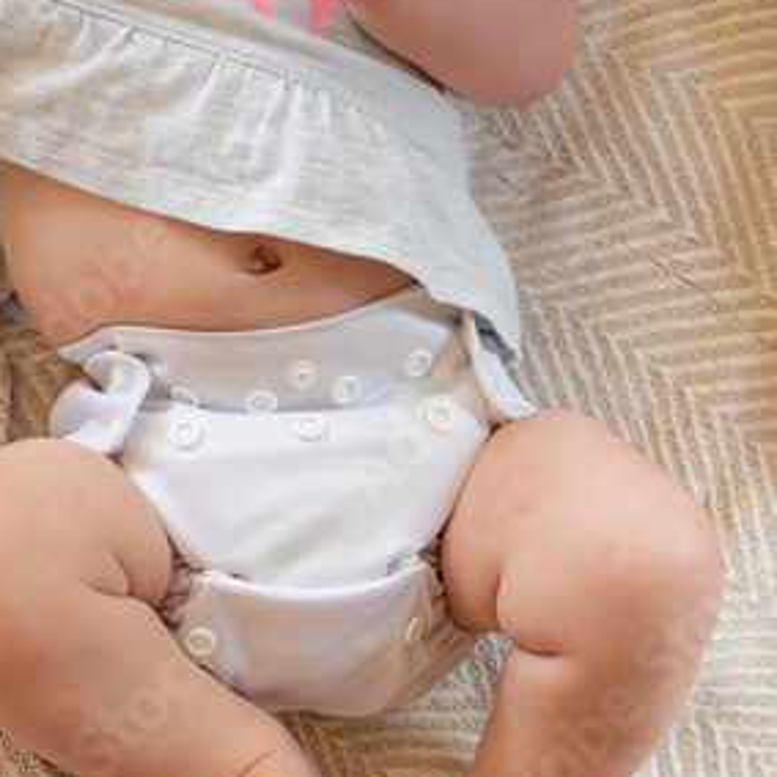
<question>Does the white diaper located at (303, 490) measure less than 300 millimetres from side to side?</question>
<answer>Yes.</answer>
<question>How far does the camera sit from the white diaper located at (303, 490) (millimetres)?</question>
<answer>817 millimetres.</answer>
